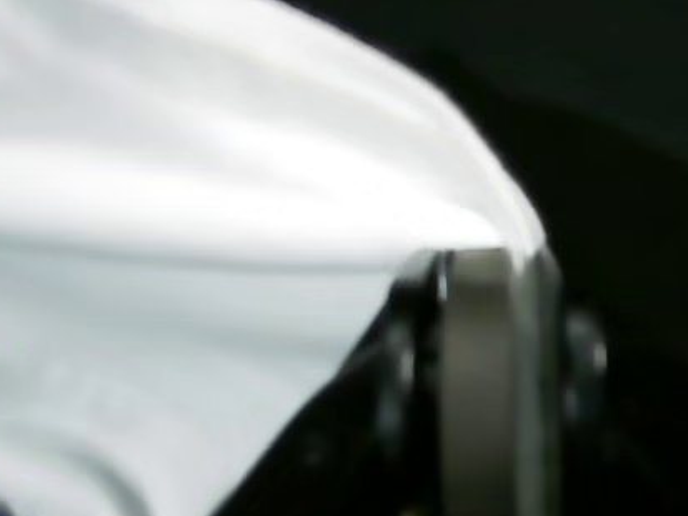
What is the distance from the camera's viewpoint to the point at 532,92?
29.0 cm

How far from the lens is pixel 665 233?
26.4 cm

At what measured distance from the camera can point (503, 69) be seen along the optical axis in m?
0.296

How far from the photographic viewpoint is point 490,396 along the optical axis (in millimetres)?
89

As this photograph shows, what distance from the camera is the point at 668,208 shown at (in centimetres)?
26.6

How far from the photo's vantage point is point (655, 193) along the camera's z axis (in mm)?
269
